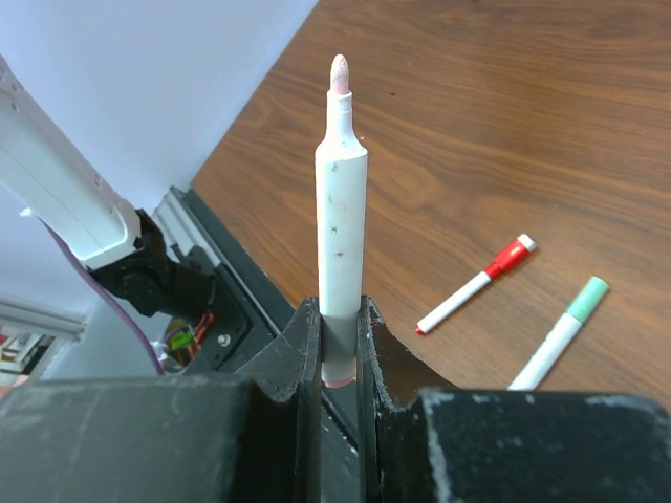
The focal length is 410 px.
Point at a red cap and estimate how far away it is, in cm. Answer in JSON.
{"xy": [518, 248], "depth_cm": 30.2}
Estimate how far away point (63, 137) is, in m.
0.337
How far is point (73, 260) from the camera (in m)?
0.399
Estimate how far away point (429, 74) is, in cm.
44.7
